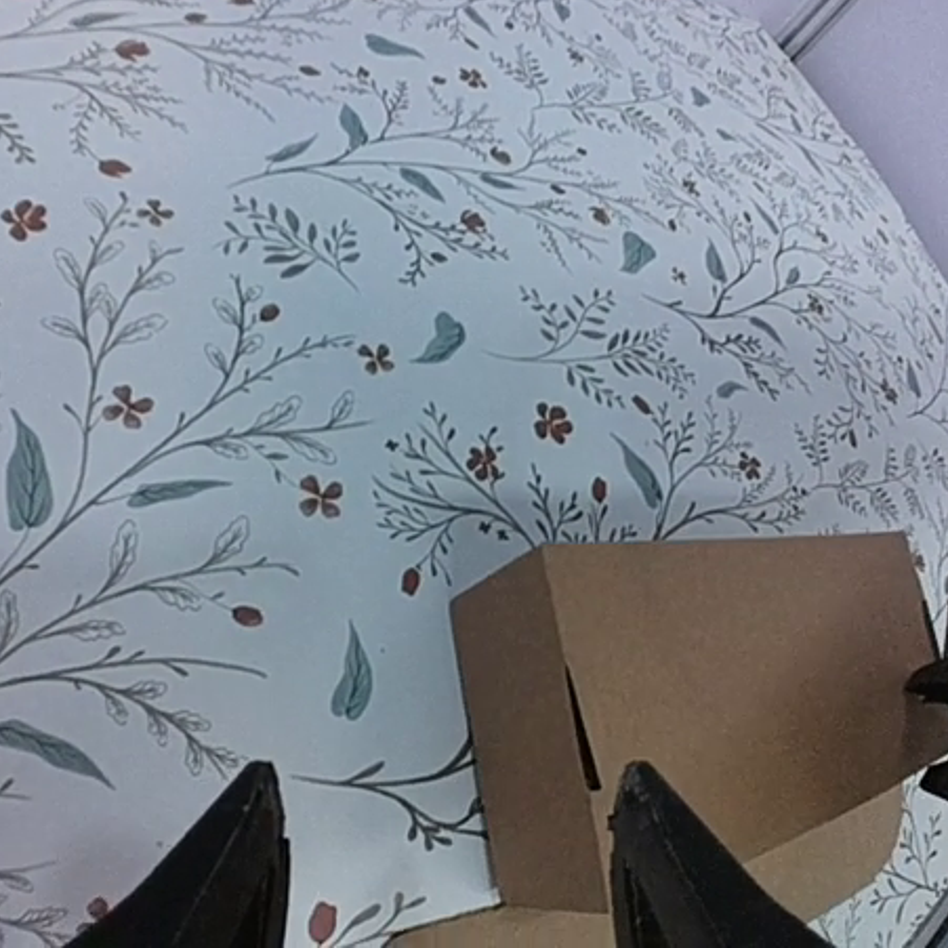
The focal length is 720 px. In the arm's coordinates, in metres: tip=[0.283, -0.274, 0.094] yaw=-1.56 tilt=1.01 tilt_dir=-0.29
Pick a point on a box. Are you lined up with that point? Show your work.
Box: pixel (745, 665)
Where the gripper would land if it went straight down: (296, 795)
Gap right in the image ≈ 0.109 m
Gap up in the image ≈ 0.033 m
Image right, in the arm's axes = (cos(yaw), sin(yaw)) = (cos(-1.56), sin(-1.56)) = (0.011, -1.000)
Image up, in the arm's axes = (-sin(yaw), cos(yaw)) = (1.000, 0.011)
Move = gap right × image right + gap up × image up = 0.109 × (0.011, -1.000) + 0.033 × (1.000, 0.011) = (0.034, -0.109) m
New position = tip + move = (0.283, -0.274) + (0.034, -0.109) = (0.317, -0.383) m
Length of the move = √(0.034² + (-0.109)²) = 0.114 m
Lined up (within 0.02 m)? 0.114 ≥ 0.02, so no
